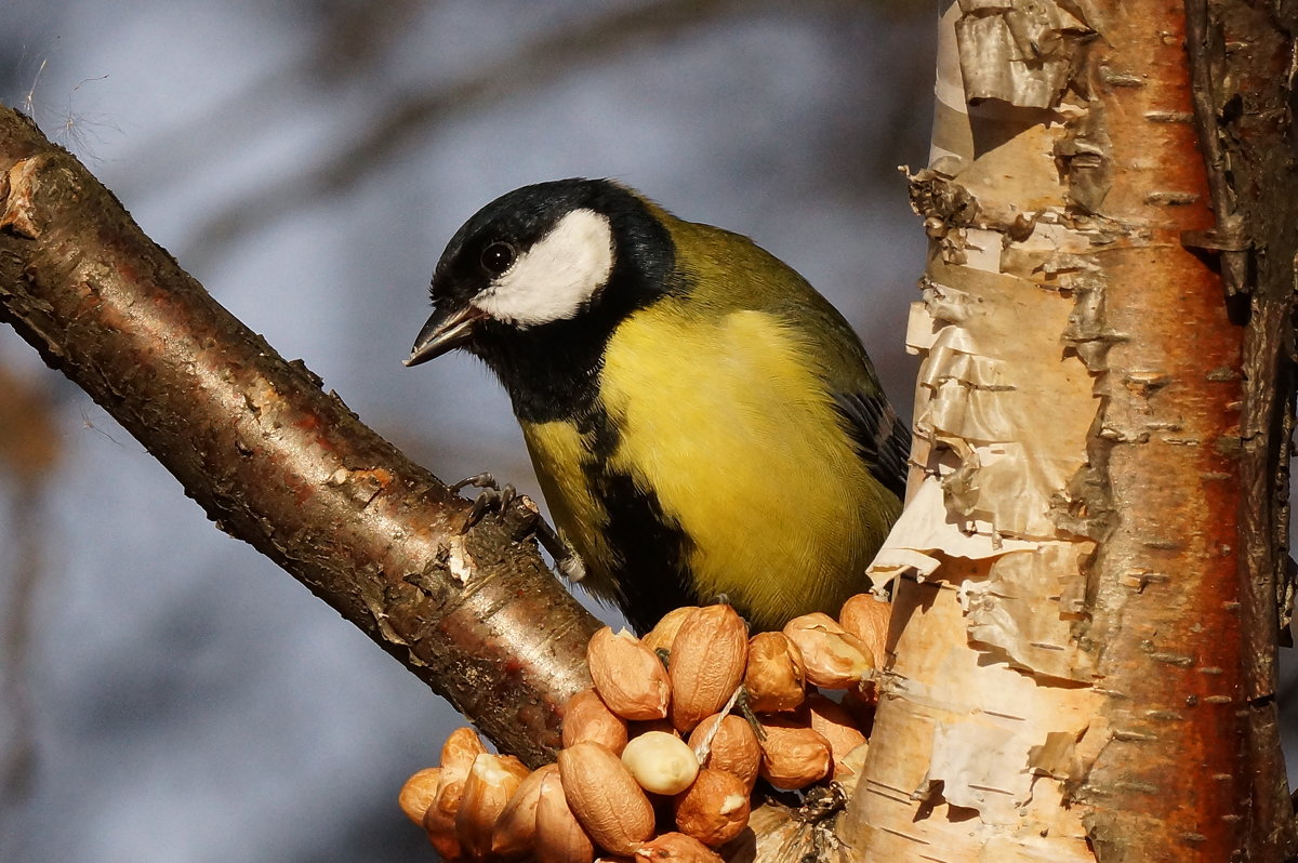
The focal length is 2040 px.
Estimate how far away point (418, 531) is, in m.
0.205
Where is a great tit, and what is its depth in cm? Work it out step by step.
Position in the image: (675, 401)
Edges: (480, 210), (865, 584)
Span in the image = √((865 - 480)² + (584 - 210)²) = 537 px
True span ≈ 6.8 cm
Depth = focal length · true span / span in the image = 2040 · 6.8 / 537 = 25.8 cm
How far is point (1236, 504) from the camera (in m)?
0.165
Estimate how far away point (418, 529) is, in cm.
20.5
